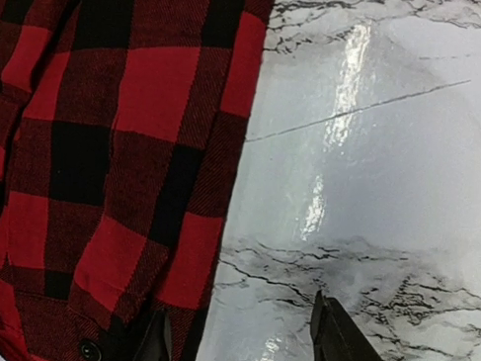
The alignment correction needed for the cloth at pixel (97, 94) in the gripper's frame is 0.060 metres to the left and 0.048 metres up.
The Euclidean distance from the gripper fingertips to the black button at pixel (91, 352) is 0.077 metres.
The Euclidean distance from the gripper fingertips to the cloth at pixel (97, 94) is 0.111 metres.
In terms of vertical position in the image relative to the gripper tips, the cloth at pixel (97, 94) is further up.
